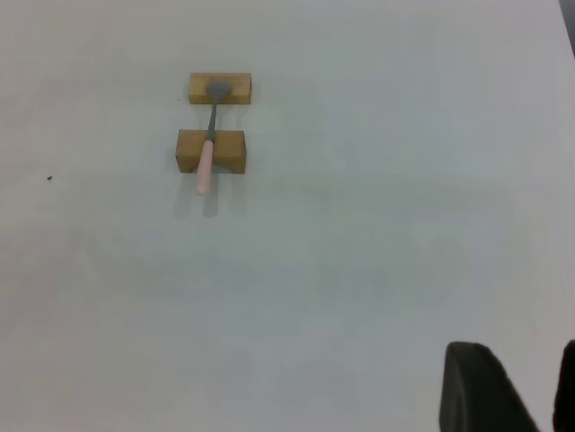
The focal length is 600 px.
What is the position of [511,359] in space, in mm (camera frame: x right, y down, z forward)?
(177, 114, 476)

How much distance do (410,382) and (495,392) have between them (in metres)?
0.384

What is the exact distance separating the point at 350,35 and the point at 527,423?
1.987ft

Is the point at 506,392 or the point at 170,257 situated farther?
the point at 170,257

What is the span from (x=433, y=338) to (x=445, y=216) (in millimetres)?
117

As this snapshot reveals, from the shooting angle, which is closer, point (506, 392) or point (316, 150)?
point (506, 392)

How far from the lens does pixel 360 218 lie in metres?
0.540

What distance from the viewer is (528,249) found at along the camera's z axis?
1.722 ft

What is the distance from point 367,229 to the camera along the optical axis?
0.534 m

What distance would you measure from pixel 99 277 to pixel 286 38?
1.063 ft

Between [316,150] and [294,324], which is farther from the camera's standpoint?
[316,150]

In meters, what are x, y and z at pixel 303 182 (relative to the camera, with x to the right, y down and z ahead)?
(0.015, -0.031, 0.559)

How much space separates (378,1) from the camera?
0.680m

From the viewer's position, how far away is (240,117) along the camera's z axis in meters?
0.597

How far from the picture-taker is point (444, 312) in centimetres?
49.5

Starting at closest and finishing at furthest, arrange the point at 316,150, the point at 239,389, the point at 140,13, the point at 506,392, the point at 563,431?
1. the point at 506,392
2. the point at 563,431
3. the point at 239,389
4. the point at 316,150
5. the point at 140,13

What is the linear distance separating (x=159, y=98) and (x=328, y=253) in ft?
0.789

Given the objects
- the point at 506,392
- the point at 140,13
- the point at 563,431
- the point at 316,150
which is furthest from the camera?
the point at 140,13

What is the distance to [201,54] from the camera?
63.9cm

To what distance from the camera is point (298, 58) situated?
637mm

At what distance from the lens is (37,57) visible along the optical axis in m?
0.636

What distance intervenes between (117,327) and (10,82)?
11.81 inches

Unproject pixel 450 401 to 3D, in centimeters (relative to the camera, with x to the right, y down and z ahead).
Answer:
(3.1, 3.5, 11.5)
